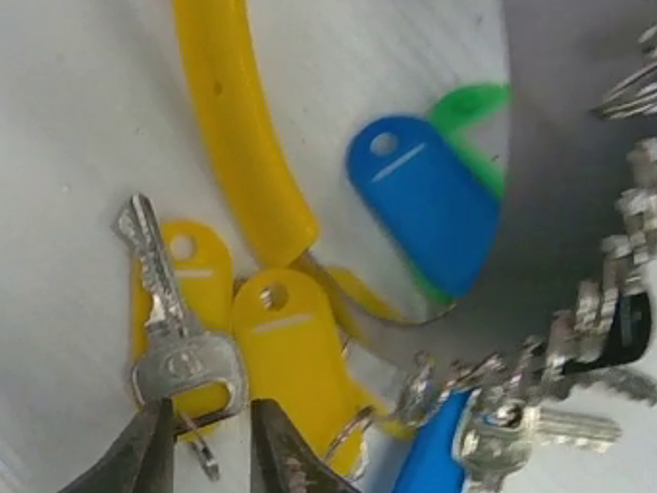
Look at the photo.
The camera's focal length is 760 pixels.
Suppose the yellow tag seen at 284,330 and the silver key seen at 182,359 switched positions. On which side of the yellow tag seen at 284,330 would the silver key seen at 182,359 then be, left or right? Format: JSON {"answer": "right"}
To hold on to the silver key seen at 182,359 for as long as possible while panning, which way should the camera go, left or right? Format: JSON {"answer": "left"}
